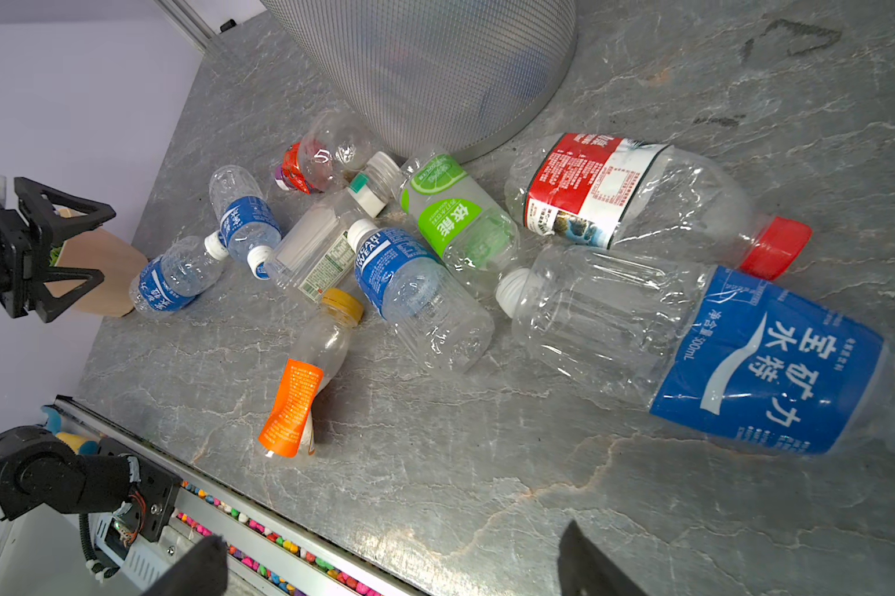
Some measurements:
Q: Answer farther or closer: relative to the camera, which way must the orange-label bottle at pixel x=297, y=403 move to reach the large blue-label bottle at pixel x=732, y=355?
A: Closer
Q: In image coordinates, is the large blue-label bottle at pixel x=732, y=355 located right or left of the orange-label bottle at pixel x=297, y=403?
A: Right
